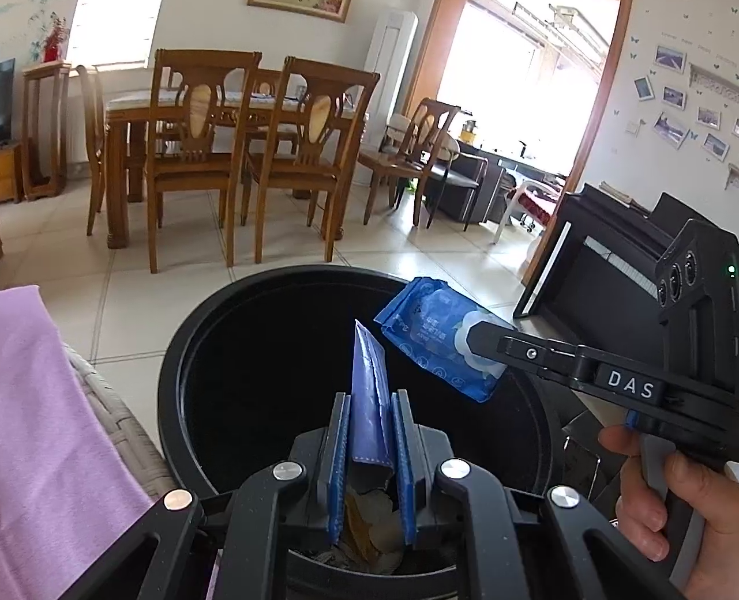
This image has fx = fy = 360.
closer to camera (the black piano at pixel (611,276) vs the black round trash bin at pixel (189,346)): The black round trash bin
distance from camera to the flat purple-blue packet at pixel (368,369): 140 millimetres
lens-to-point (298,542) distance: 62 millimetres
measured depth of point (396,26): 2739 millimetres
